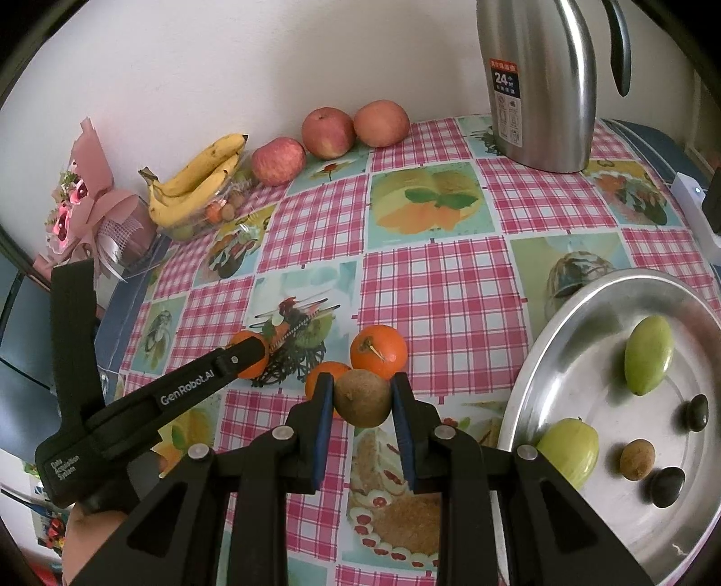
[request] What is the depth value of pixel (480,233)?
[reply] 20.9 centimeters.
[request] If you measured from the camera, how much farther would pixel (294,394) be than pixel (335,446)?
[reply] 3.0 centimeters.
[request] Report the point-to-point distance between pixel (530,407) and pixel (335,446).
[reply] 12.7 centimeters.
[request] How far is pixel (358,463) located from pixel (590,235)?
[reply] 25.7 centimeters.
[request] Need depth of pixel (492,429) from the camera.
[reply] 14.4 centimeters.
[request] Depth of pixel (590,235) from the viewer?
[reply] 16.8 centimeters.
